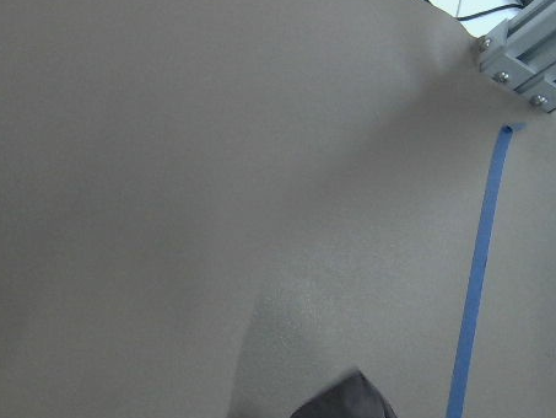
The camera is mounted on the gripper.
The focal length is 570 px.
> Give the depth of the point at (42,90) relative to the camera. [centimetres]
The camera is 28 cm from the point at (42,90).
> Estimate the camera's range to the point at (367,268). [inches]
That's 13 in.
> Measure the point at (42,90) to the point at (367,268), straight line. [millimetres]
That's roughly 193 mm.
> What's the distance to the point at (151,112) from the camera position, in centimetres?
Maybe 30 cm.
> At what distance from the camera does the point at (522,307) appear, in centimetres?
I'd say 35 cm.
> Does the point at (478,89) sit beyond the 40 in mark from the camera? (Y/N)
N.
